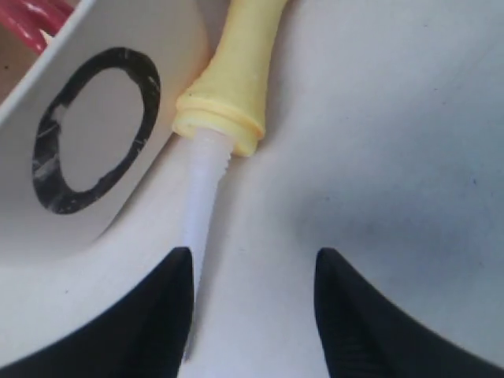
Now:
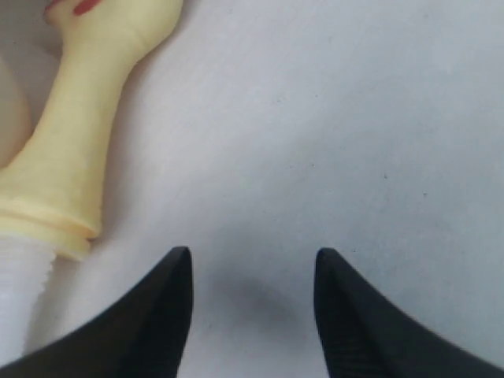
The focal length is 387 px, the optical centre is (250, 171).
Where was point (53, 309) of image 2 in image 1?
[227, 194]
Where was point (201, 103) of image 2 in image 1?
[349, 27]
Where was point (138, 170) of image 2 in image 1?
[292, 88]
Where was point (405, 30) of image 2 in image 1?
out of view
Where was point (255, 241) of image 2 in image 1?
[397, 153]
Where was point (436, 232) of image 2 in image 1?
out of view
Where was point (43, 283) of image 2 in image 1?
[225, 168]
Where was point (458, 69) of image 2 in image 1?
out of view
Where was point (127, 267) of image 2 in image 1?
[282, 167]
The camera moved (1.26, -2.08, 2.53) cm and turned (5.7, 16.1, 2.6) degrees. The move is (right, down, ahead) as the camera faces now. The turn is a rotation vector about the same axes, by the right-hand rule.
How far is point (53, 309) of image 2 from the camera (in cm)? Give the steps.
Match in image 1: (227, 194)
Lens distortion: small
With the camera's turn undone = (227, 194) rotated by (-5.7, -16.1, -2.6) degrees = (114, 239)
Parallax in y = 239 − 309 = -70 px
Pixels from centre = 239 − 171 = 68 px
Depth = (focal length × move down − pixels from centre × move ahead) ÷ parallax = (387 × (-2.08) − 68 × 2.53) ÷ (-70) = (-804.96 − 172.04) ÷ (-70) = -977 ÷ (-70) = 14.0 cm
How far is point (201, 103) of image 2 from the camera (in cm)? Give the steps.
Match in image 1: (349, 27)
Lens distortion: small
With the camera's turn undone = (349, 27) rotated by (-5.7, -16.1, -2.6) degrees = (231, 71)
Parallax in y = 71 − 103 = -32 px
Pixels from centre = 71 − 171 = -100 px
Depth = (focal length × move down − pixels from centre × move ahead) ÷ parallax = (387 × (-2.08) − (-100) × 2.53) ÷ (-32) = (-804.96 − (-253)) ÷ (-32) = -551.96 ÷ (-32) = 17.2 cm
